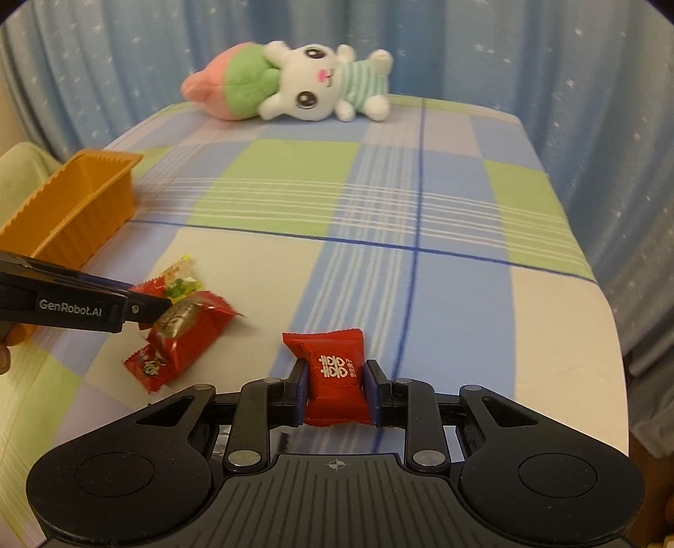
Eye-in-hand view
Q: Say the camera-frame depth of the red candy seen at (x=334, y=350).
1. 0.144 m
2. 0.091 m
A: 1
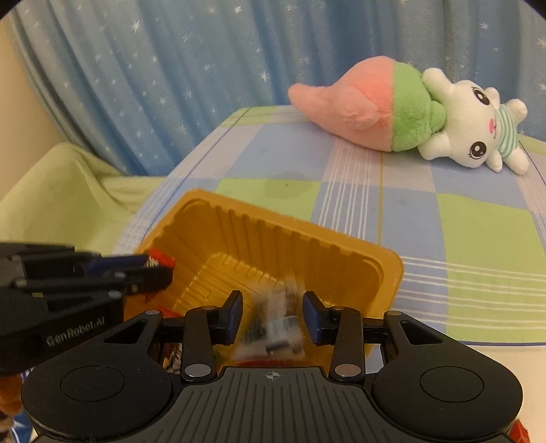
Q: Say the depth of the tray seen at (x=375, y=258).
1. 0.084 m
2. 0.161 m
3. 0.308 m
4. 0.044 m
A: 2
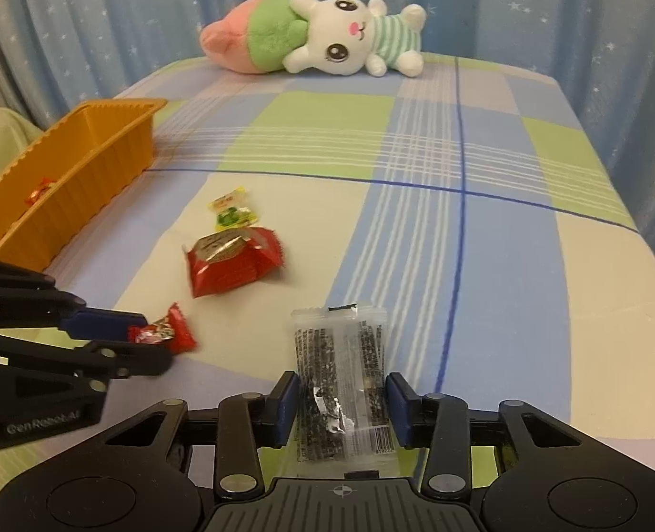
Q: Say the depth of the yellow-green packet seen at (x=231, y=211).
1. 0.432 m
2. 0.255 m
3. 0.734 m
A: 2
